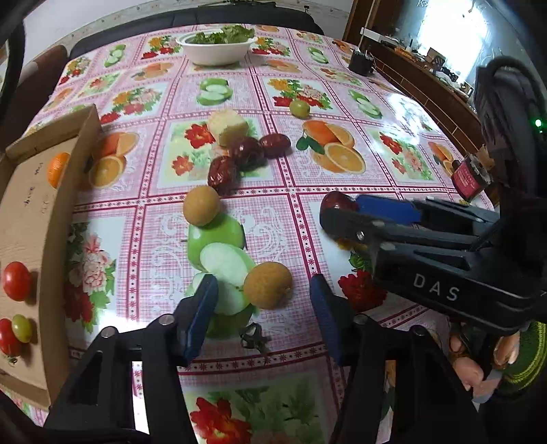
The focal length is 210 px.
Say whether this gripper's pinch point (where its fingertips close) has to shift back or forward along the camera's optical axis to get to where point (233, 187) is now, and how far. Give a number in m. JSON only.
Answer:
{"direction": "forward", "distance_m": 0.036}

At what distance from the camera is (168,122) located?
0.201m

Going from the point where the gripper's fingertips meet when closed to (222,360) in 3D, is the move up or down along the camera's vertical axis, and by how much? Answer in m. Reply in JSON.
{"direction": "down", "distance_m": 0.045}

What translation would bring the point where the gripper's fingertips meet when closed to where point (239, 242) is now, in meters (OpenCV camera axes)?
(-0.016, -0.022, 0.013)

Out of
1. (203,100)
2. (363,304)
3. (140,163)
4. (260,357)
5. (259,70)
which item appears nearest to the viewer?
(260,357)

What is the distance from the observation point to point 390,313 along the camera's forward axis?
0.409 ft

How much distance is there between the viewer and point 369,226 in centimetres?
10.2

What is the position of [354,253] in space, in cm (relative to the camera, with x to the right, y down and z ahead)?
(6.9, 2.2, 14.8)

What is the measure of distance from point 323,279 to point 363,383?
0.221ft

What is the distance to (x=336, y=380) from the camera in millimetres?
99

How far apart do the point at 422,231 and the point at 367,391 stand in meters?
0.076

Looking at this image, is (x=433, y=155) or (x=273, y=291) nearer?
(x=273, y=291)

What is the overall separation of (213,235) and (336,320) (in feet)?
0.321

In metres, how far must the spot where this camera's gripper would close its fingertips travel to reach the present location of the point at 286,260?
0.021

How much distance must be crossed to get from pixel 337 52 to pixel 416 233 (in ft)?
1.988

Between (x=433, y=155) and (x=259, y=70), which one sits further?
(x=259, y=70)

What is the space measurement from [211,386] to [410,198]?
25.0cm

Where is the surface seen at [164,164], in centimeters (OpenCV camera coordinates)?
(-8.9, -5.4, 17.0)

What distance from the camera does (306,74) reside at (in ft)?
1.012

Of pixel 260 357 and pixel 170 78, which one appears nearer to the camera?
pixel 260 357

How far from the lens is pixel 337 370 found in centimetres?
10.3

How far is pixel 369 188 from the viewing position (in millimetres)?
188

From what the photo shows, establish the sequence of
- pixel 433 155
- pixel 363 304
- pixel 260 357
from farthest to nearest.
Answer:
pixel 433 155, pixel 363 304, pixel 260 357

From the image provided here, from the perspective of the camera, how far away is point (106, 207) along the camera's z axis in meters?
0.141

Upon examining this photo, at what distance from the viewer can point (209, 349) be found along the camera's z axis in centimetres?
10.5

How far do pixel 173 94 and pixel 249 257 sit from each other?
250 millimetres

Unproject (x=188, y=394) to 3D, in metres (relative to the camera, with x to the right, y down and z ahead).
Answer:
(-0.044, 0.100, 0.087)
